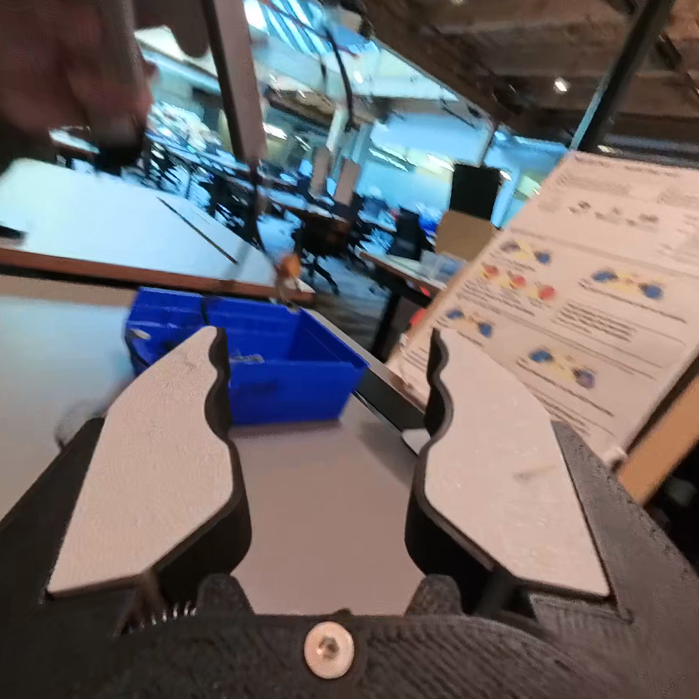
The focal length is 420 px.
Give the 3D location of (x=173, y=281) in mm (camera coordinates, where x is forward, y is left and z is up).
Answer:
(904, 386, 148)

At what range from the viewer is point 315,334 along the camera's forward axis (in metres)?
0.724

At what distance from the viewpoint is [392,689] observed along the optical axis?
0.153 feet

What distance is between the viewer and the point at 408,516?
0.079 meters

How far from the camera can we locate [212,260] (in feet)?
3.568

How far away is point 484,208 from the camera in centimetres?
207.0

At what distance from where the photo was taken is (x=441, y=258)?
231.6 cm

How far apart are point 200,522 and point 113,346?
644 mm

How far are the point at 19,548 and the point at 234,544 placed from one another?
0.032m

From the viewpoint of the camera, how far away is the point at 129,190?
1681 millimetres

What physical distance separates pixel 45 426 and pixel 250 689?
492 millimetres

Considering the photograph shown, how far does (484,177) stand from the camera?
2006 millimetres

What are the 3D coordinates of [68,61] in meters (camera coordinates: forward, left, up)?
(0.203, 0.138, 0.141)

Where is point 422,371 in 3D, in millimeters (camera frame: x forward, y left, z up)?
(587, -99, -30)

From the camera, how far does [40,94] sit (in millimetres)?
225
